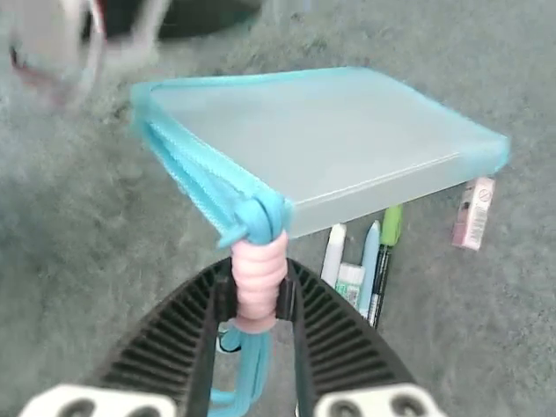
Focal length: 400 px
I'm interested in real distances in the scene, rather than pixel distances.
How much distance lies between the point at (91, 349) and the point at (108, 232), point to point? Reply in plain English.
About 8.0 centimetres, straight-line.
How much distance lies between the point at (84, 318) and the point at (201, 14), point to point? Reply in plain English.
About 21.5 centimetres, straight-line.
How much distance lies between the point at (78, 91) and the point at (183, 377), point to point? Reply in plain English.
About 26.3 centimetres, straight-line.
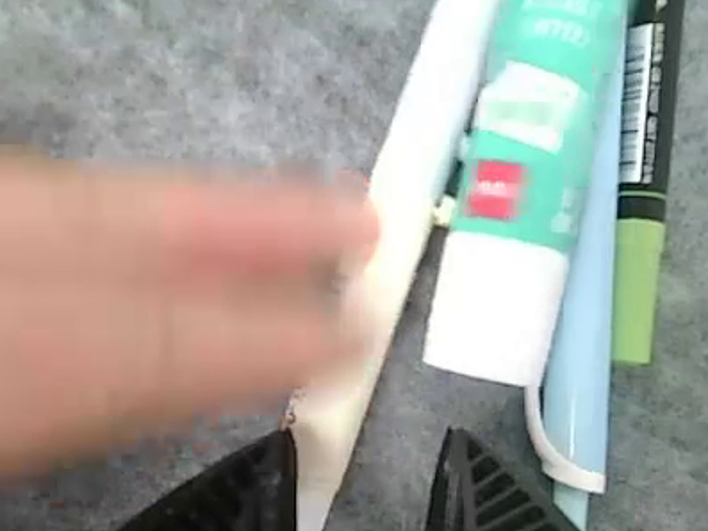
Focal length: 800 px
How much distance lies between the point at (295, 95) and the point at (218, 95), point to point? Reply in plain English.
About 1.3 centimetres, straight-line.
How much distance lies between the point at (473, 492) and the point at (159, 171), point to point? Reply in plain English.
About 7.2 centimetres, straight-line.
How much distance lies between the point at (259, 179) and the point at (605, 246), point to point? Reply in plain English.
About 5.8 centimetres, straight-line.
